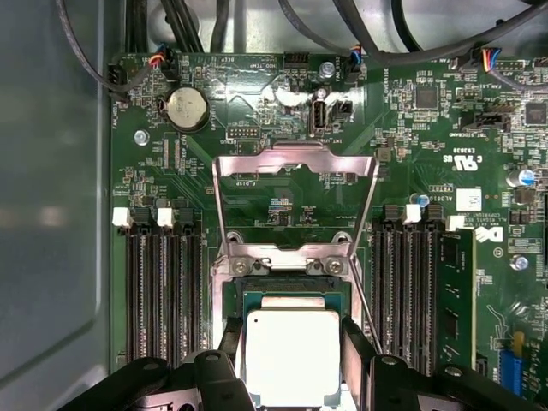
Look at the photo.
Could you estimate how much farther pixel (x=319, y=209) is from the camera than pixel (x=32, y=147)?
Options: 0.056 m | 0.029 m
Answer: 0.056 m
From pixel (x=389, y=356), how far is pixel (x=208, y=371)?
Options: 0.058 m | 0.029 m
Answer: 0.058 m
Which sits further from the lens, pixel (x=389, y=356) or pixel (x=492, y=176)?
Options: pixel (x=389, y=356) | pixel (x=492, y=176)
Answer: pixel (x=492, y=176)
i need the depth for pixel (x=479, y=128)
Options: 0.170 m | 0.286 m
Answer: 0.170 m
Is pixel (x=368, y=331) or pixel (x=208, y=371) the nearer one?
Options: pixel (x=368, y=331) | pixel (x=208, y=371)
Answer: pixel (x=208, y=371)
